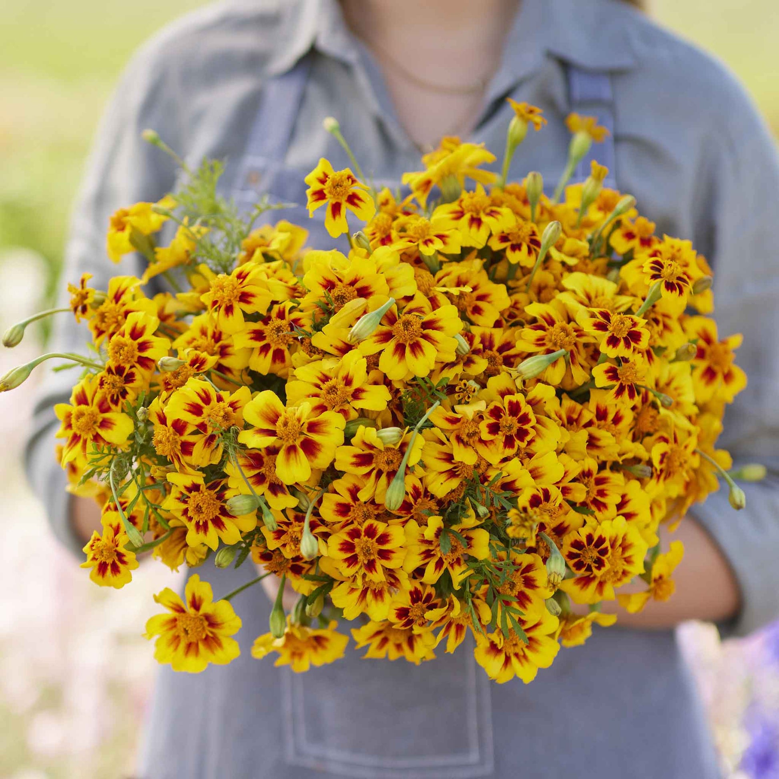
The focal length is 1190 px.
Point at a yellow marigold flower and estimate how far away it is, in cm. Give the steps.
Position in the image: (293, 435)
Endpoints: (244, 412), (334, 455)
Apparent size = sqrt((334 - 244)**2 + (455 - 412)**2) = 100 px
Actual size ~ 4.8 cm
Depth = focal length * actual size / apparent size = 1190 * 4.8 / 100 = 57.1 cm
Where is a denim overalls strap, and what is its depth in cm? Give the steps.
Position in the image: (599, 107)
Endpoints: (587, 71), (607, 186)
Apparent size = sqrt((607 - 587)**2 + (186 - 71)**2) = 117 px
Actual size ~ 9.1 cm
Depth = focal length * actual size / apparent size = 1190 * 9.1 / 117 = 92.6 cm
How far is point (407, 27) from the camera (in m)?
0.96
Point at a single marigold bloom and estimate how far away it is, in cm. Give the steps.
Position in the image: (337, 386)
Endpoints: (288, 382), (389, 392)
Apparent size = sqrt((389 - 288)**2 + (392 - 382)**2) = 101 px
Actual size ~ 5.0 cm
Depth = focal length * actual size / apparent size = 1190 * 5.0 / 101 = 58.9 cm
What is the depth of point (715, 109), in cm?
90.2
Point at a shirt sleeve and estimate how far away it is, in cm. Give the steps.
Position in the image: (87, 244)
Endpoints: (56, 532), (153, 41)
Apparent size = sqrt((153 - 56)**2 + (532 - 41)**2) = 500 px
Actual size ~ 41.3 cm
Depth = focal length * actual size / apparent size = 1190 * 41.3 / 500 = 98.3 cm
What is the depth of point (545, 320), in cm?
61.8
